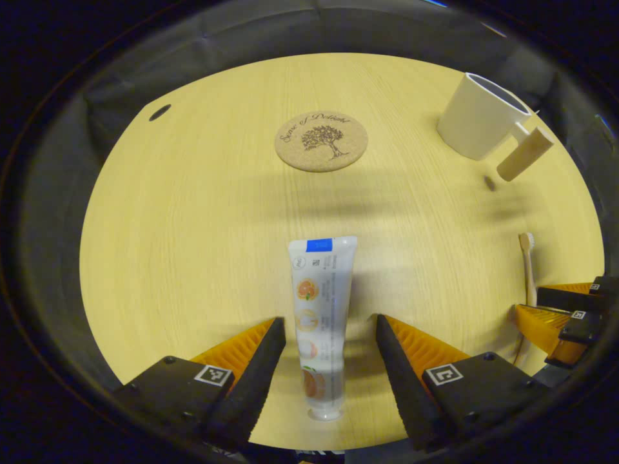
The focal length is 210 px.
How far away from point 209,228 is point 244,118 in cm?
15.6

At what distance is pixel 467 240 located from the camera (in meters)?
0.143

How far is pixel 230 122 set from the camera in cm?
20.7

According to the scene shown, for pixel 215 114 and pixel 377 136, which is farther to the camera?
pixel 215 114

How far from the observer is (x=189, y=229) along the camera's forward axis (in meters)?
0.169

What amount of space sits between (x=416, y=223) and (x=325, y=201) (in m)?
0.077

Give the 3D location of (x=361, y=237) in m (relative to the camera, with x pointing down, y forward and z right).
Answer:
(0.005, 0.152, 0.039)

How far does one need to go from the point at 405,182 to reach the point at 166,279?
0.244 meters

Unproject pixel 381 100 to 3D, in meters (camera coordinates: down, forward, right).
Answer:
(-0.193, 0.202, 0.086)

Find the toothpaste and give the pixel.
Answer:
(322, 309)

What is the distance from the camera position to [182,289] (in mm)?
153

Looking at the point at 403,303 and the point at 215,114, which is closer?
the point at 403,303

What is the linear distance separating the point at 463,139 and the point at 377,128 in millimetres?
98

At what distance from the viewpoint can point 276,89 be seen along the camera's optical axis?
0.737 feet

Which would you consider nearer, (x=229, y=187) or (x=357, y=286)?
(x=357, y=286)

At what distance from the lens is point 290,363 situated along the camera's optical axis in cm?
12.9

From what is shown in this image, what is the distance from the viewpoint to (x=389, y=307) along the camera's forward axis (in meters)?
0.135

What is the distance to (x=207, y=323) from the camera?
0.142m
